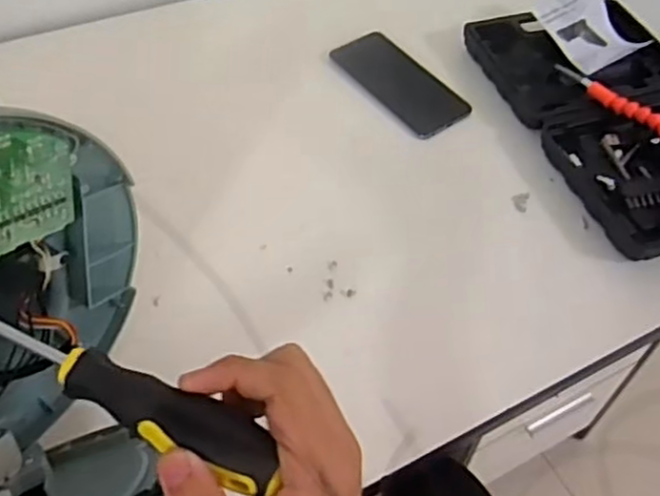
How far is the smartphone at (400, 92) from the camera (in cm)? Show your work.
Edges: (347, 43), (450, 128)
Physical size across the view ≈ 14.6 cm
Apparent size = sqrt((450 - 347)^2 + (128 - 43)^2) = 134 px
Focal length ≈ 690 px
Distance = focal length * physical size / apparent size = 690 * 14.6 / 134 = 75.2 cm
